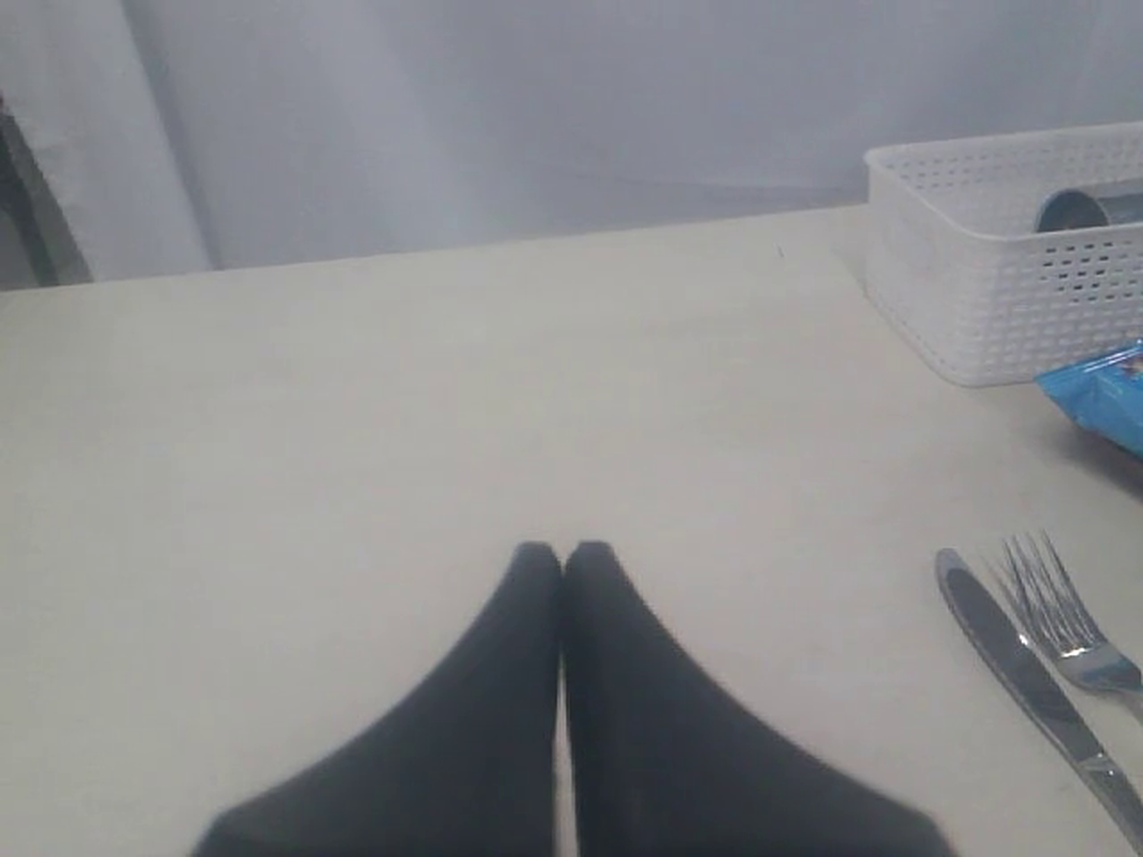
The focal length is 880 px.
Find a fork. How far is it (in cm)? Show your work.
Location: (1033, 579)
Edge pixels: (1006, 539), (1112, 694)
Size in pixels = √((1112 − 1006)² + (694 − 539)²) = 188 px
Actual size ≈ 7.7 cm
Depth = focal length × actual size / size in pixels = 880 × 7.7 / 188 = 36.0 cm
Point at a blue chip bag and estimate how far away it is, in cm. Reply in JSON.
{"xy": [1097, 391], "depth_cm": 38.9}
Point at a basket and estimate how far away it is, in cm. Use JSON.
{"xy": [1002, 304], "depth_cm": 44.5}
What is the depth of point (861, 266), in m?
0.611
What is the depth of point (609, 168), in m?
0.798
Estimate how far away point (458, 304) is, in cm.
61.0
